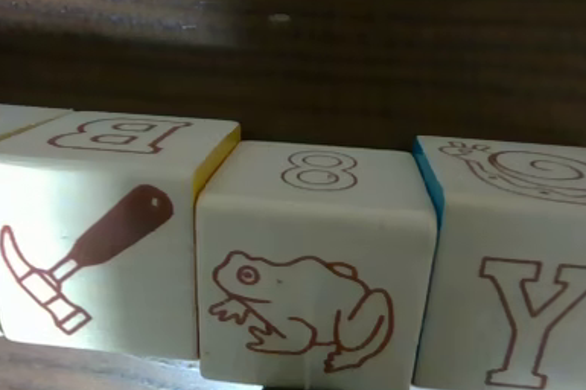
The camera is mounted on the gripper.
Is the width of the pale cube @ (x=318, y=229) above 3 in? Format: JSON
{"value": false}
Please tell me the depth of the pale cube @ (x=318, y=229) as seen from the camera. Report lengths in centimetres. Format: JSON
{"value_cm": 6.1}
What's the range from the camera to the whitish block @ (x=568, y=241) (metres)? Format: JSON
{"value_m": 0.058}
